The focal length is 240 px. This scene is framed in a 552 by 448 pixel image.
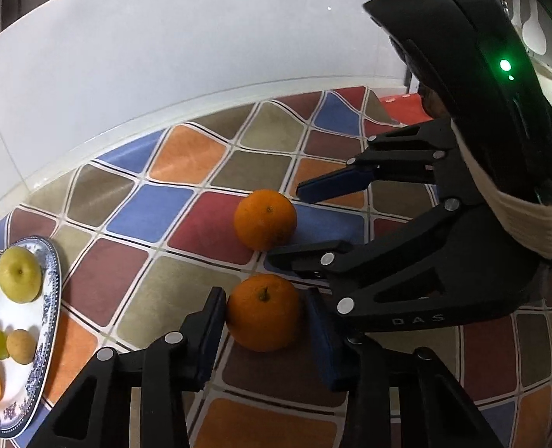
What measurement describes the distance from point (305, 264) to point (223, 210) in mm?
98

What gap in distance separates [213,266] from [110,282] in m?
0.083

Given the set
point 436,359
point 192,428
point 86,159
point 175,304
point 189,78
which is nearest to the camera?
point 436,359

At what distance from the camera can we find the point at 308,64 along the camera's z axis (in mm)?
299

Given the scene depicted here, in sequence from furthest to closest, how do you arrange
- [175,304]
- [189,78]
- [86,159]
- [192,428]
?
[189,78] > [86,159] > [175,304] > [192,428]

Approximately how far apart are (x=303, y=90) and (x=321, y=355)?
1.096 feet

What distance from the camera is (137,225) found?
0.184 m

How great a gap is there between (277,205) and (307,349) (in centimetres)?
8.9

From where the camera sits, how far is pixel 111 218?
190mm

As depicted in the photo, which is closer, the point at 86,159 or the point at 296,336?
the point at 296,336

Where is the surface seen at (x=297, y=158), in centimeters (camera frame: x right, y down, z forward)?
(2.4, -7.2, 25.4)

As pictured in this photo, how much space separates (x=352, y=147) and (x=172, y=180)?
0.706 ft

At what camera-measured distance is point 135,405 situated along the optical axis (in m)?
0.088

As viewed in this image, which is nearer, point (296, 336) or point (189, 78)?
point (296, 336)

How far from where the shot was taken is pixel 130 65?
0.572 feet

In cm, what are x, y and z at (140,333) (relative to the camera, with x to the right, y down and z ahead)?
(-8.4, 6.8, 11.9)

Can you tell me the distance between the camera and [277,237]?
150 millimetres

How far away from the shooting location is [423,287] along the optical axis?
2.91 inches

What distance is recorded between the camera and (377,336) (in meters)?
0.122

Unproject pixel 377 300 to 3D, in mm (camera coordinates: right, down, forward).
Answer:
(38, 28, 81)

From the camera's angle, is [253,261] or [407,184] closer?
[253,261]

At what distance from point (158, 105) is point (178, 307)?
8.75 inches

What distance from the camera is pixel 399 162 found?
0.125 meters
